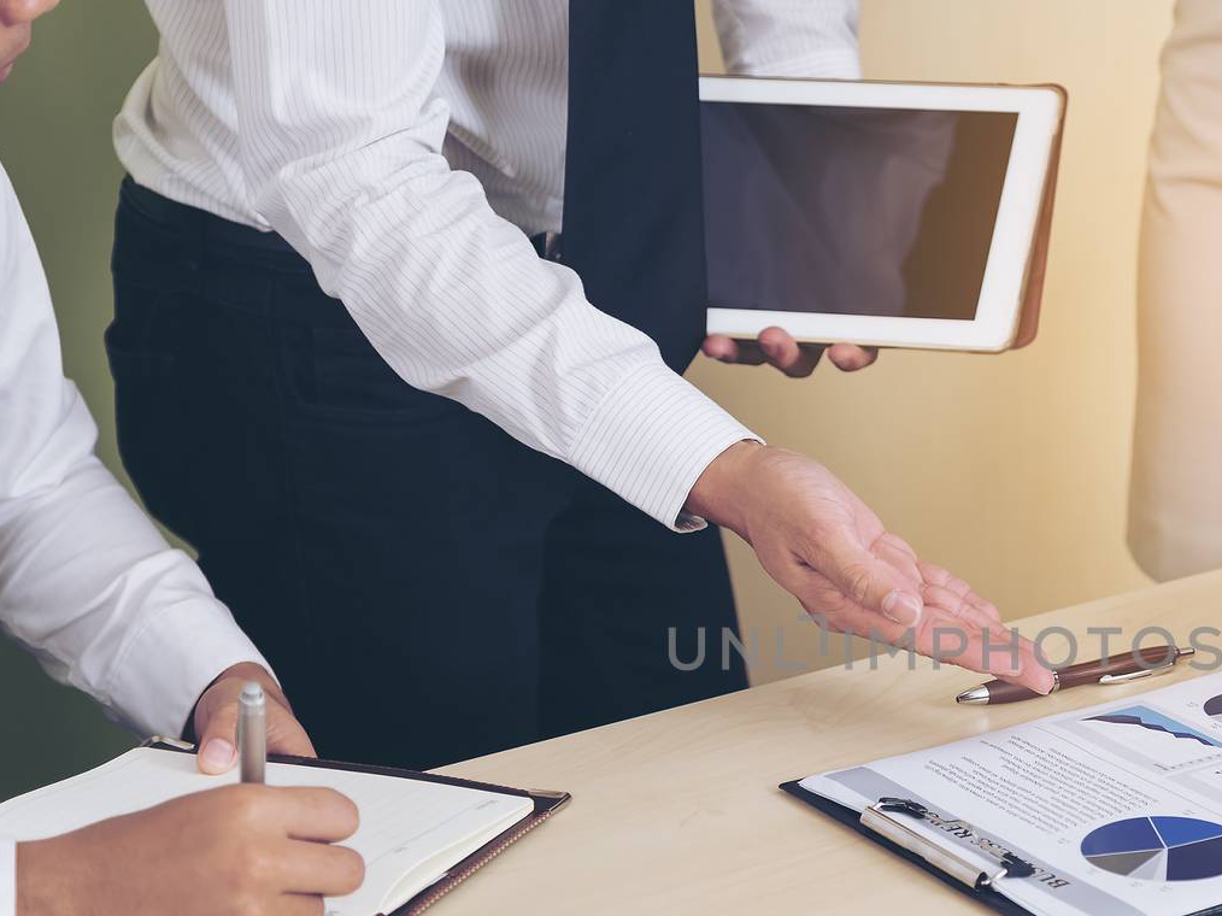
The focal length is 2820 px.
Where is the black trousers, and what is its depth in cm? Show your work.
Location: (388, 515)
Edges: (117, 301), (642, 712)
Apparent size = √((642 - 117)² + (712 - 301)²) = 667 px
True size ≈ 38.5 cm
Depth = focal length × true size / apparent size = 2820 × 38.5 / 667 = 162.8 cm
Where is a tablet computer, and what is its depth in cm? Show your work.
Location: (879, 211)
Edges: (709, 203), (1047, 218)
Apparent size = √((1047 - 709)² + (218 - 203)²) = 338 px
True size ≈ 20.5 cm
Depth = focal length × true size / apparent size = 2820 × 20.5 / 338 = 171.0 cm
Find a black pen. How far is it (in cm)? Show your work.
Location: (1082, 675)
Edges: (957, 700), (1194, 652)
Apparent size = √((1194 - 957)² + (700 - 652)²) = 242 px
True size ≈ 12.1 cm
Depth = focal length × true size / apparent size = 2820 × 12.1 / 242 = 141.0 cm
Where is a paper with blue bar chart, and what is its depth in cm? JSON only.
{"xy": [1211, 790], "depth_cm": 126.0}
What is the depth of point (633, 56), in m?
1.54
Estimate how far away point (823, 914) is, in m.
1.17
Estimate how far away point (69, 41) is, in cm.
192.9
